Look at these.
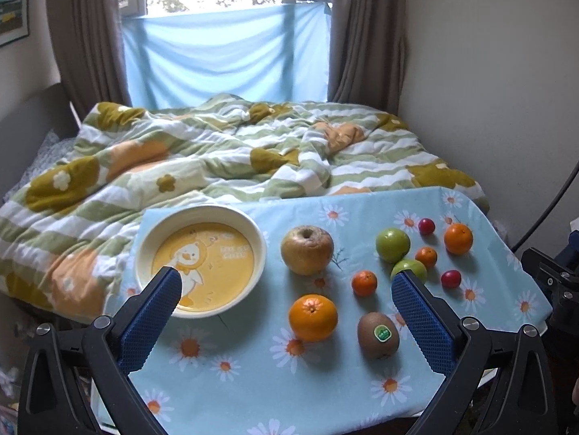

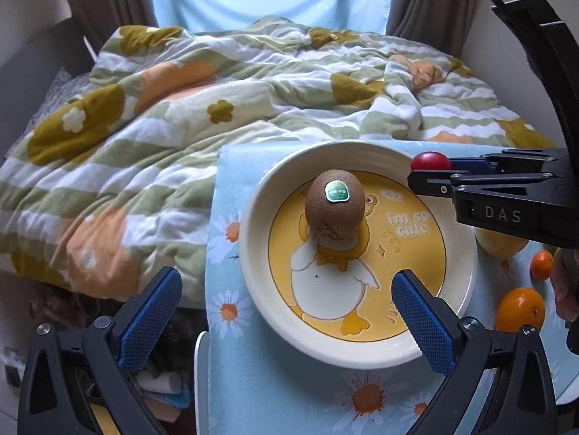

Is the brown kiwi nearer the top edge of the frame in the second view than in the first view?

yes

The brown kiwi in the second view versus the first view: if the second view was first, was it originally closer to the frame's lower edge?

no

